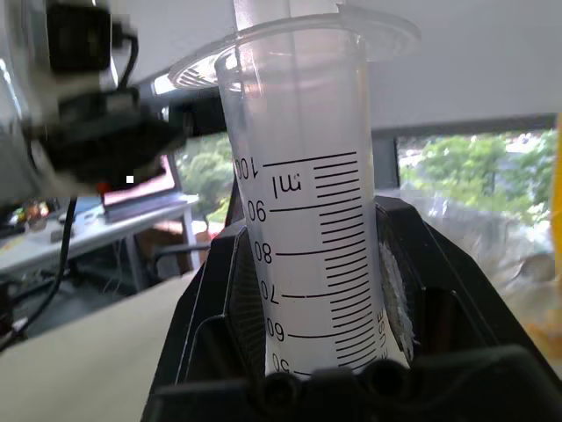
**Question:** Point <181, 343> and point <31, 195>: which is further from the camera?
**Answer:** point <31, 195>

**Question:** Estimate the camera's range to point <371, 265>. Measure in cm. Just the number.
**Answer:** 8.4

**Question:** Need depth of point <323, 222> from the camera. Measure in cm. Just the number.
**Answer:** 7.7

**Question:** For this image, is point <235, 335> less than 12 cm away from the camera? Return a boolean.
**Answer:** True

**Question:** Where along the depth axis is point <329, 293>, counting from the camera? Measure in cm. Just the number.
**Answer:** 8.0

**Question:** I'm wondering how far point <329, 293> is from point <371, 265>. Measure in cm. Just the number.
**Answer:** 1.3

**Question:** Find the distance between point <318, 70> and the camera. Measure in cm. Just the number.
**Answer:** 7.3

